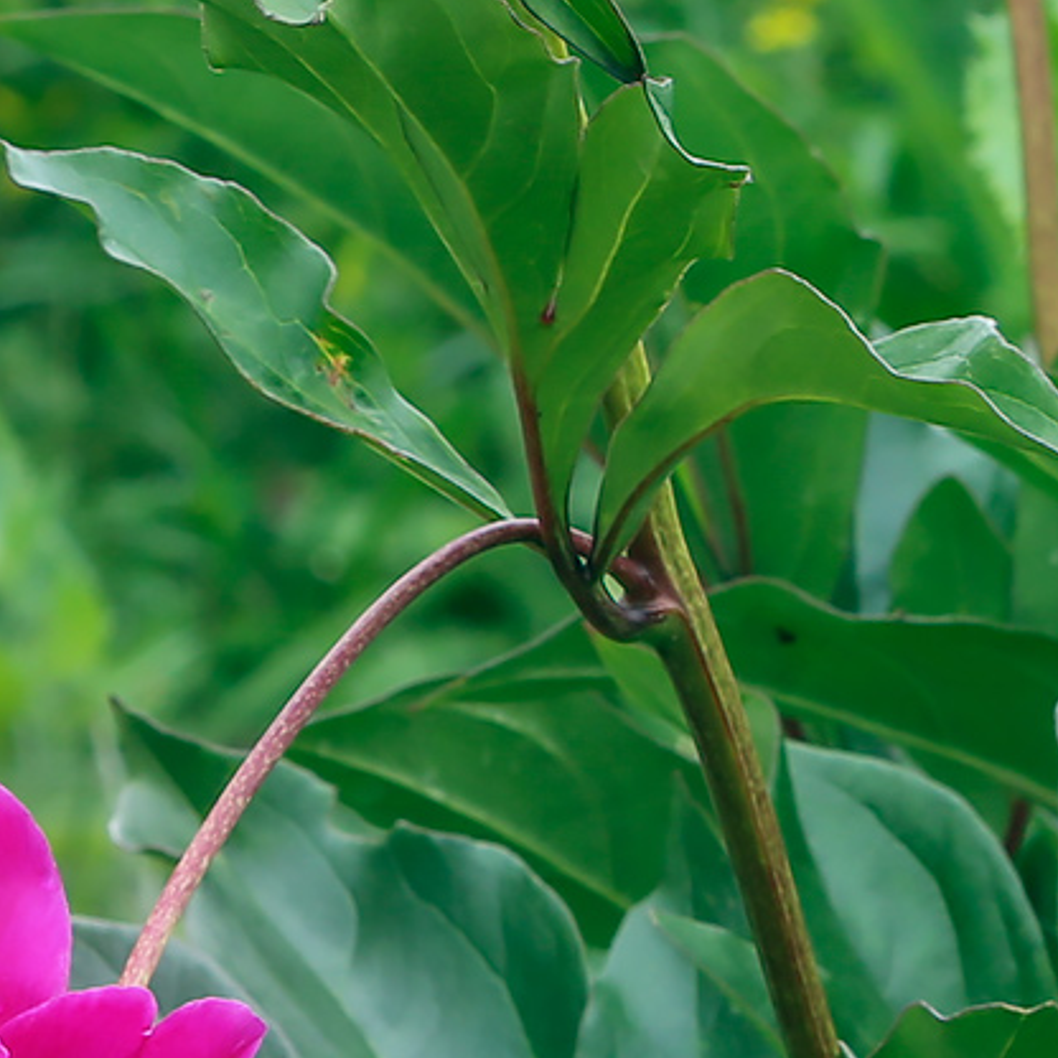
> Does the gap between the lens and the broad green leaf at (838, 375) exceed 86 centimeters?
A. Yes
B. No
B
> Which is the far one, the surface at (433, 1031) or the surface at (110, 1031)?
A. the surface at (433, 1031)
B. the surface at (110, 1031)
A
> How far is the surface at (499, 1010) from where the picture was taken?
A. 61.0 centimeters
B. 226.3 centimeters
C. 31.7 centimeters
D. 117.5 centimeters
A
